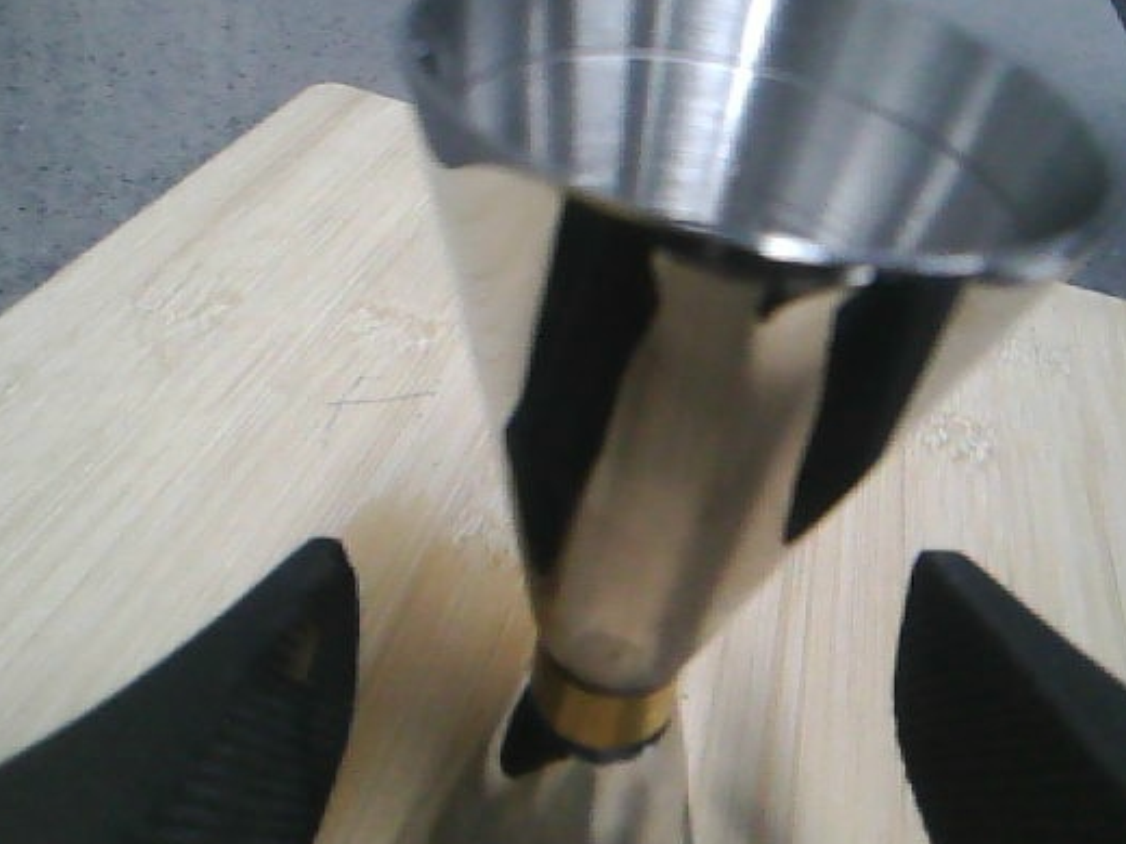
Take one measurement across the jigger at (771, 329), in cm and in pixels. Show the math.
Actual size: about 3.6 cm
Edges: (479, 373), (1034, 291)
Size in pixels = sqrt((1034 - 479)^2 + (373 - 291)^2) = 561 px
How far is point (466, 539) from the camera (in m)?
0.181
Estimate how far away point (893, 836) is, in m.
0.152
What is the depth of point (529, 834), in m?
0.114
